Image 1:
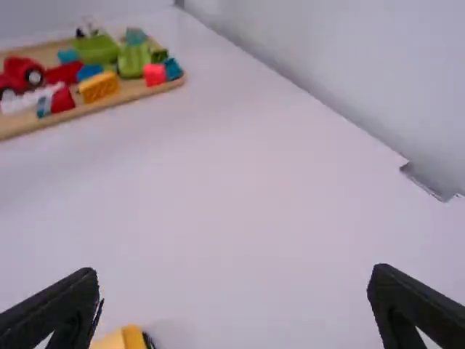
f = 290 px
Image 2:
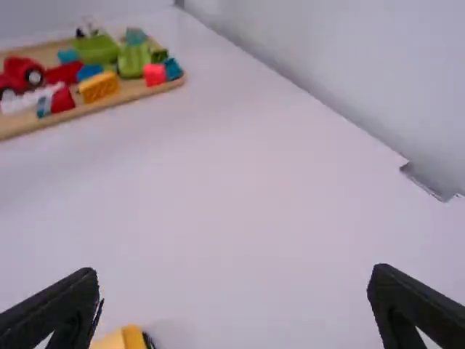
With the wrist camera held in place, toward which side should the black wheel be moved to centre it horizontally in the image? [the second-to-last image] right
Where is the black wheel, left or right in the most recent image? left
